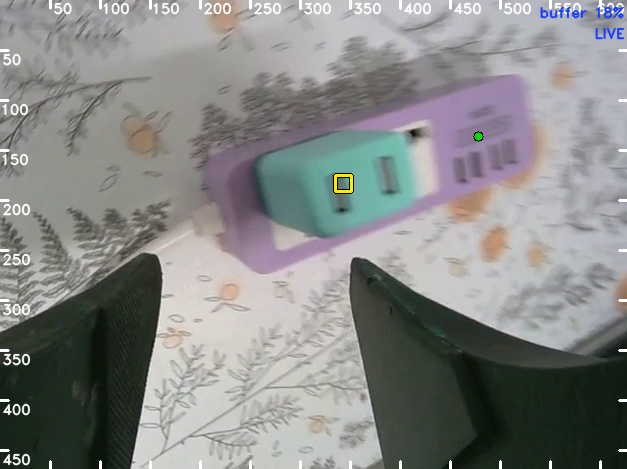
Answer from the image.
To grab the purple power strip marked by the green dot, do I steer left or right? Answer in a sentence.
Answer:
For the purple power strip marked by the green dot, it's right.
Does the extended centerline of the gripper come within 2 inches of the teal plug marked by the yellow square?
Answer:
Yes
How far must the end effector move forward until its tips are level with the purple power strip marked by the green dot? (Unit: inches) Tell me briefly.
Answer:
Close to 3.3 inches.
